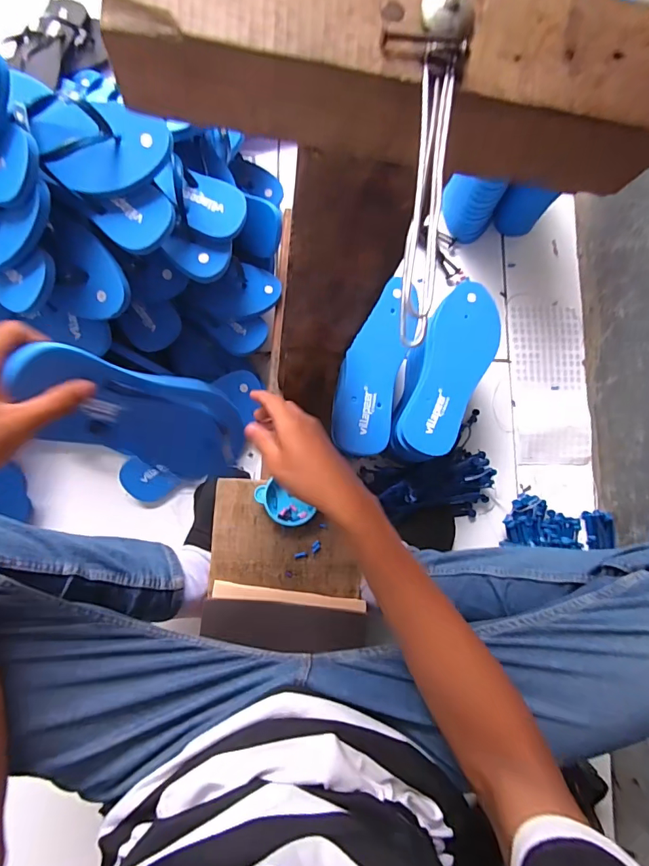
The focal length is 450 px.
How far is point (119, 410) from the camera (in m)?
0.40
